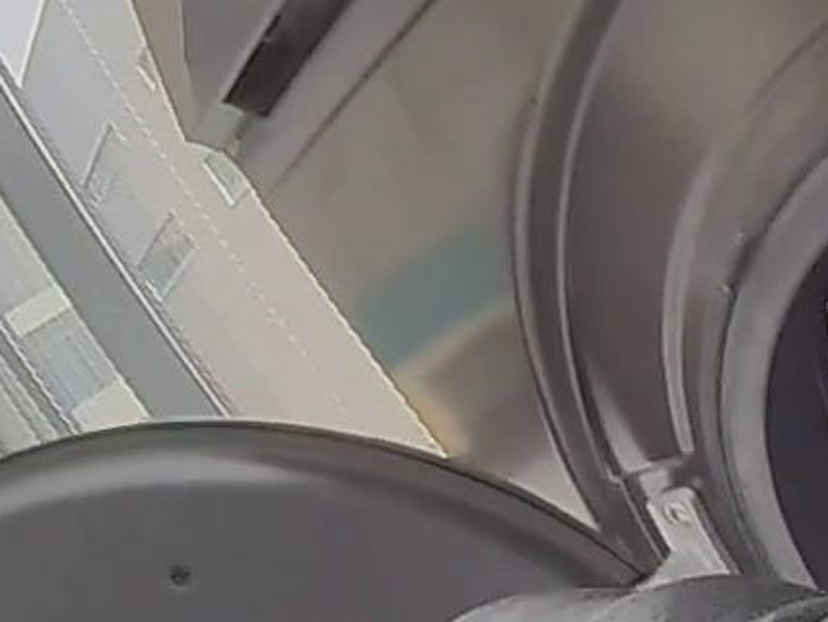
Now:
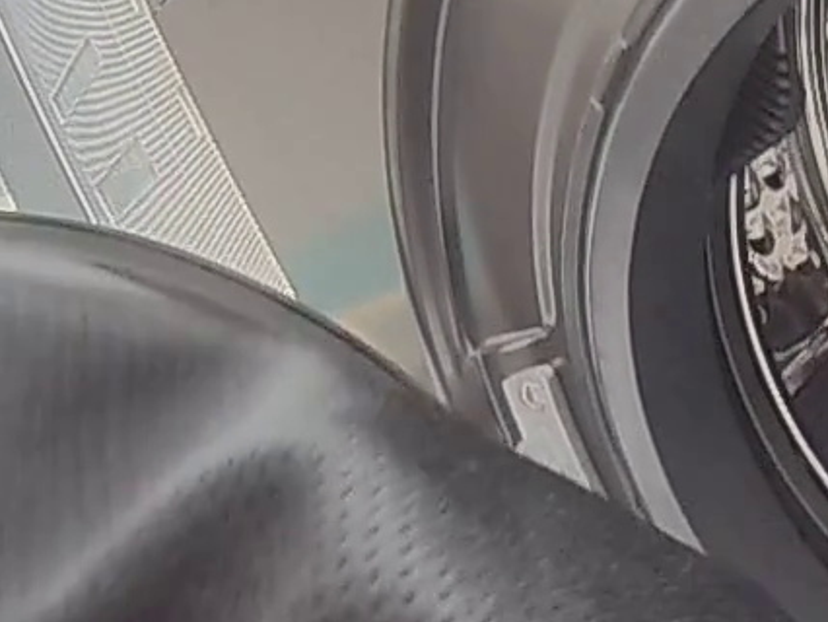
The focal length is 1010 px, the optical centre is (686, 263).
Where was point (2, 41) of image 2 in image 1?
[33, 142]
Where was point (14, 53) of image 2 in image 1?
[45, 152]
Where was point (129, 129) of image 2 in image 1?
[162, 209]
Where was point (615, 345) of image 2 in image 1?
[753, 470]
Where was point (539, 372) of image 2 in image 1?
[681, 493]
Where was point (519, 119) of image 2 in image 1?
[647, 293]
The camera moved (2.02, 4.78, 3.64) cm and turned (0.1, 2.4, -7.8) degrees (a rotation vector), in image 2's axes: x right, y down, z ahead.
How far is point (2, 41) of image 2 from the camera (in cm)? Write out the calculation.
Same point in image 1: (33, 142)
Lens distortion: too large to triangulate
Depth ≈ 225.1 cm
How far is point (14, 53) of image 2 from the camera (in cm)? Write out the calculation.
Same point in image 1: (45, 152)
Lens distortion: too large to triangulate
Depth ≈ 226.4 cm
